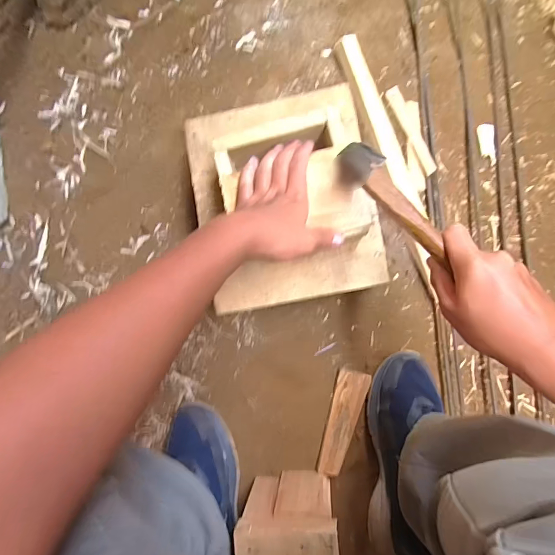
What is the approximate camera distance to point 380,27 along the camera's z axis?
64.1 cm

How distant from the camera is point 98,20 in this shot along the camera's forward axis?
70.1cm

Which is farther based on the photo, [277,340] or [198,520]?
[277,340]

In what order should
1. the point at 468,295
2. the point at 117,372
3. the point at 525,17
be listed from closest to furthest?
the point at 117,372 < the point at 468,295 < the point at 525,17

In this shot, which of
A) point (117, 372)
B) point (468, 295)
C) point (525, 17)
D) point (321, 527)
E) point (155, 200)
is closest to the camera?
point (117, 372)

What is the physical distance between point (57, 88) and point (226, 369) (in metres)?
0.619

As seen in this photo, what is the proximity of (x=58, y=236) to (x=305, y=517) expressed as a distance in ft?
1.980

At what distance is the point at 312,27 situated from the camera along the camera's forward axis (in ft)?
1.974

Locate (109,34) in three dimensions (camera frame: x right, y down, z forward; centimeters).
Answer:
(-30.5, -44.2, 70.3)

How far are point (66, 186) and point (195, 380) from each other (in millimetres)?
412

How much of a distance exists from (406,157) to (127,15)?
1.870 ft

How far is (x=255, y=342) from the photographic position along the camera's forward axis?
585mm

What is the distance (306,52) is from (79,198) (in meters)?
0.457

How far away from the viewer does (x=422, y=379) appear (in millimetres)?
547

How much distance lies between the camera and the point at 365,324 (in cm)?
57.6

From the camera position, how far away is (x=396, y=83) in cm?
61.3

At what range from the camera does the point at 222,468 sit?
0.534m

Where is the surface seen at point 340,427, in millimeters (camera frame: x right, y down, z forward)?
(93, 223, 543)

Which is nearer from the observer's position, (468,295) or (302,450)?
(468,295)

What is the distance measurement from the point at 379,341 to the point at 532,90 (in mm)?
546

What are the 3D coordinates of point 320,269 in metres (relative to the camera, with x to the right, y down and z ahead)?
(0.056, -0.009, 0.483)

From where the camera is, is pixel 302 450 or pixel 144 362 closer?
pixel 144 362

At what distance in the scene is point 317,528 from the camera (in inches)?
16.43
